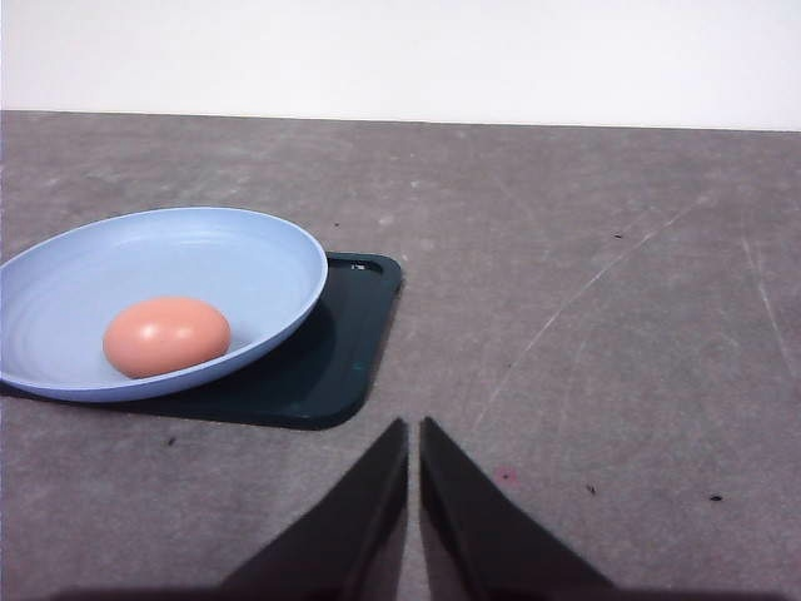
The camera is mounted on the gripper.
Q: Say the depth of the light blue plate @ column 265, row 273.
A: 381 mm
